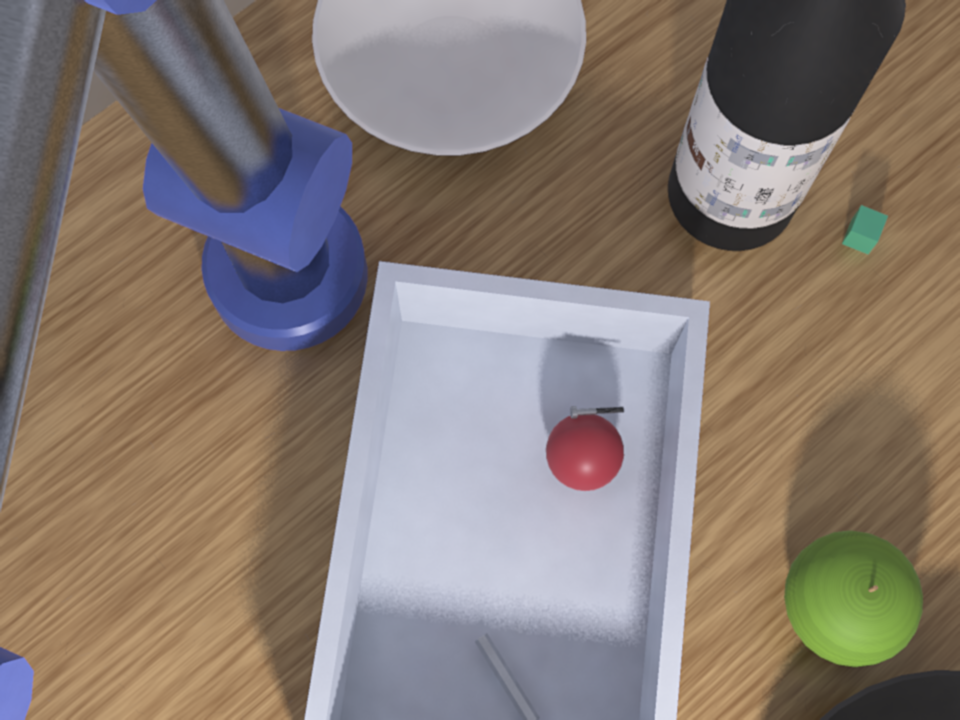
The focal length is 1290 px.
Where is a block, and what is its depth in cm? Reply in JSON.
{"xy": [865, 229], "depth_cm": 84.7}
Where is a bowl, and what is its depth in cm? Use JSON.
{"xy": [449, 67], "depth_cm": 90.2}
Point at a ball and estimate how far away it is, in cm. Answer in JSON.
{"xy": [585, 452], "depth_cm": 77.3}
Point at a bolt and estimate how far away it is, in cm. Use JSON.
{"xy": [594, 411], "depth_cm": 78.6}
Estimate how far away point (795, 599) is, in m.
0.749
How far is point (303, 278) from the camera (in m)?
0.793
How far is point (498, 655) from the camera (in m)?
0.777
